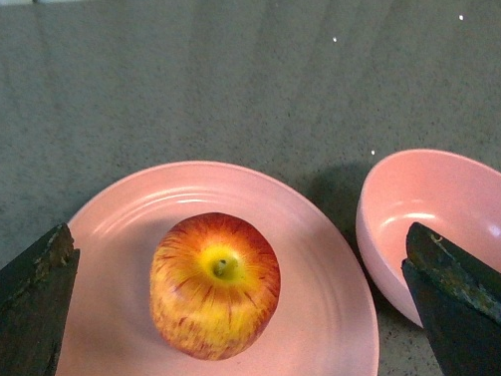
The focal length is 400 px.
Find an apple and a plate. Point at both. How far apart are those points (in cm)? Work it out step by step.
Apple: at (215, 276), depth ≈ 19.6 cm
Plate: at (322, 333), depth ≈ 24.1 cm
Gap across the image ≈ 8.4 cm
Depth gap = 24.1 - 19.6 = 4.5 cm
Distance = √(gap across the image² + depth gap²) = √(8.4² + 4.5²) = 9.5 cm
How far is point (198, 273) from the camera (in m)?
0.20
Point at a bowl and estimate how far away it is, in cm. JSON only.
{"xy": [446, 191], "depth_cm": 29.9}
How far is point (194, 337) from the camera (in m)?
0.19
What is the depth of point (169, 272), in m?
0.20
